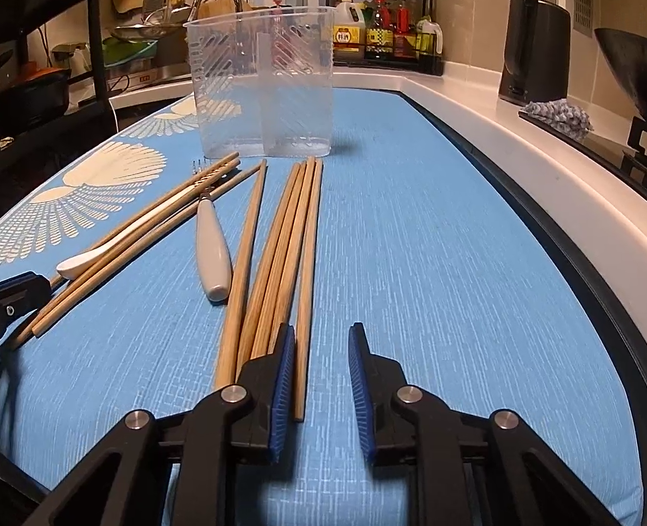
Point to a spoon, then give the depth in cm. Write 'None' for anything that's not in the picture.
76,265, 15 cm

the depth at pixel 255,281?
About 16 cm

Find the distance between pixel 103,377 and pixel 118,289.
About 6 cm

